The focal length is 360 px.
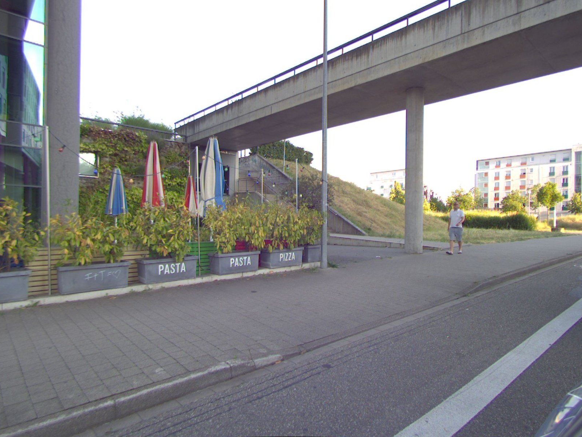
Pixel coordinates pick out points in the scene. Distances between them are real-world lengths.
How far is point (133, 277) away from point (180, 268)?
86 cm

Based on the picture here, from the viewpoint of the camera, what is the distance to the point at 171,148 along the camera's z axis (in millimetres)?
20898

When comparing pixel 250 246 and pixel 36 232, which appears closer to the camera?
pixel 36 232

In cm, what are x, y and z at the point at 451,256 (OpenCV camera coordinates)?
(485, 111, 1097)

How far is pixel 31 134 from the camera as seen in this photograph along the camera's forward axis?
5358 millimetres

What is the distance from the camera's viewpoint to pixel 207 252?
25.1 feet

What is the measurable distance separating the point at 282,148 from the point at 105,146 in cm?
1409

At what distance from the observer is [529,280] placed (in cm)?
800

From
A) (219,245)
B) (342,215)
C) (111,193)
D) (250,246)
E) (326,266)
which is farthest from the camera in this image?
(342,215)

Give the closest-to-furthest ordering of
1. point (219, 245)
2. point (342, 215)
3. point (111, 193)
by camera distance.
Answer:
point (219, 245), point (111, 193), point (342, 215)

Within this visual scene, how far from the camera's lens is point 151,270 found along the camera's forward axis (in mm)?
6373

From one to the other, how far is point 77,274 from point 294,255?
448 centimetres

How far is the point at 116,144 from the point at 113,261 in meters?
14.7

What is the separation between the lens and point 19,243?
507 cm

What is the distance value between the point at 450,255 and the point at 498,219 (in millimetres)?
26485

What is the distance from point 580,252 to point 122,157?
20510 mm

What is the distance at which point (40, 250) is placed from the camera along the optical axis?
5.77 m

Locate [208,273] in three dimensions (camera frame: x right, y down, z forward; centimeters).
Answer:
(-169, 109, 743)

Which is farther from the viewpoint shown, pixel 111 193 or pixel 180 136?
pixel 180 136

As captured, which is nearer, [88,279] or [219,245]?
[88,279]

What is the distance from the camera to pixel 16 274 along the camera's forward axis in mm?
5041

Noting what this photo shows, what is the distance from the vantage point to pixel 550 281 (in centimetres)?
787

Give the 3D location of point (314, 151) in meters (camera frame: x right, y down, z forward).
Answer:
(2.10, -5.77, 32.20)
